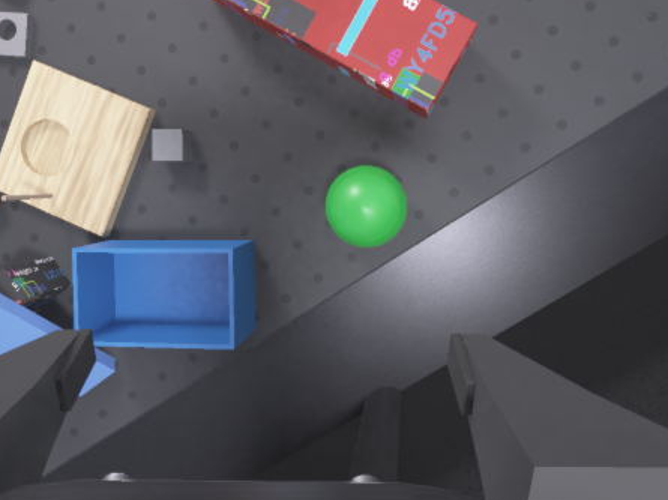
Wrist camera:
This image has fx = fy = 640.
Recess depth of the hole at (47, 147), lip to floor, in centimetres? 0.9 centimeters
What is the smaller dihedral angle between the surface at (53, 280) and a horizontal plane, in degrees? 89 degrees
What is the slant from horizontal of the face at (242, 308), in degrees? 90 degrees
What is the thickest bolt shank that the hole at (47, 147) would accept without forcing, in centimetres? 5.2 centimeters
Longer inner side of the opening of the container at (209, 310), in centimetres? 12.8 centimeters
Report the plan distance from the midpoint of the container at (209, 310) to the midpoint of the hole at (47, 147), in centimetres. 17.4 centimeters
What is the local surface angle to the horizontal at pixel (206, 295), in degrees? 0 degrees
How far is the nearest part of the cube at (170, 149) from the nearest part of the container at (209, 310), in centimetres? 7.1 centimeters
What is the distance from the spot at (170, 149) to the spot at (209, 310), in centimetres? 14.8 centimeters
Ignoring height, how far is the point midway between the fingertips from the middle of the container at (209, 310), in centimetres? 18.5 centimeters
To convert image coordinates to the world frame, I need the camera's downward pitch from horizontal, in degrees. 81 degrees
